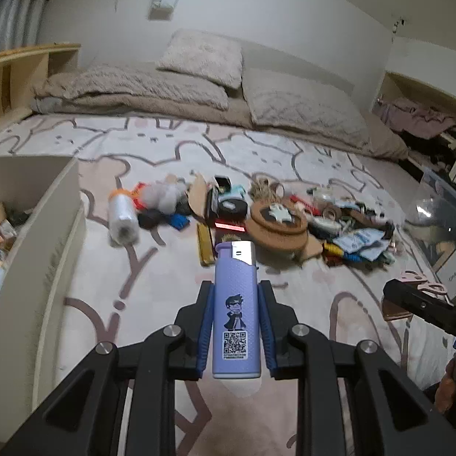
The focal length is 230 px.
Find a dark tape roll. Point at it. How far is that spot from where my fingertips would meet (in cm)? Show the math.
Where the fingertips would meet: pixel (233, 289), depth: about 13.1 cm
Dark tape roll: pixel (231, 209), depth: about 35.2 cm
Ahead = object depth - fingertip depth = 35.2 - 13.1 = 22.1 cm
Right of the fingertips: about -0.4 cm
Down from the fingertips: about -6.8 cm
Straight-line distance = sqrt(ahead^2 + right^2 + down^2) = sqrt(22.1^2 + (-0.4)^2 + (-6.8)^2) = 23.1 cm
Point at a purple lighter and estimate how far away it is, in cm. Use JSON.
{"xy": [236, 342], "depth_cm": 9.4}
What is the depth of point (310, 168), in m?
0.663
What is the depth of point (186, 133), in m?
0.635
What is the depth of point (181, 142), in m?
0.584
